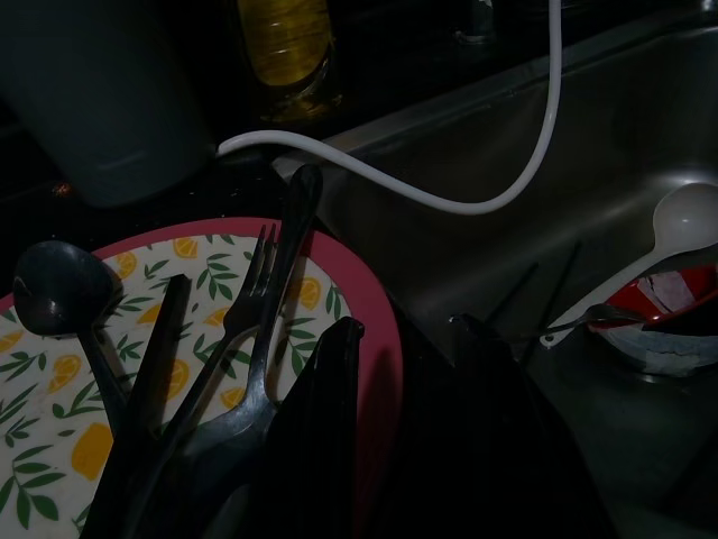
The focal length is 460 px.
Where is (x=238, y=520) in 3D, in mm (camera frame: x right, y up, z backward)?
(-32, -66, -119)

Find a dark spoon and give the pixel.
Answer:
(57, 294)

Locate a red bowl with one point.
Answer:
(662, 310)

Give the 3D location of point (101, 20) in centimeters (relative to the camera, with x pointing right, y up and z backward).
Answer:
(-14.7, 14.2, -25.4)

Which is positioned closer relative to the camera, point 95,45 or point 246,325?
point 246,325

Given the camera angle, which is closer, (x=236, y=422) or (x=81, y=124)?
(x=236, y=422)

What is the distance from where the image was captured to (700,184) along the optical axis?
0.475 meters

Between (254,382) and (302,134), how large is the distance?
272 mm

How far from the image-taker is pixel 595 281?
18.86 inches

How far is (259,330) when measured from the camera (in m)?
0.167

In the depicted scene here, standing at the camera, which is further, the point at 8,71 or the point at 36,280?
the point at 8,71

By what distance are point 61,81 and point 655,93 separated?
0.550m

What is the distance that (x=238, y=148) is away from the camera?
0.352 m

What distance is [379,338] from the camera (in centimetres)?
14.5

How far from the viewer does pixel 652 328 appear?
35.1cm

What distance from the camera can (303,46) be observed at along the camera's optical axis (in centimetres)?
37.2

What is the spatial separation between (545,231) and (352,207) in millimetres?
258

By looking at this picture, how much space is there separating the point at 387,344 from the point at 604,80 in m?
0.455

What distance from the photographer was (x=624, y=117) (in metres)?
0.494
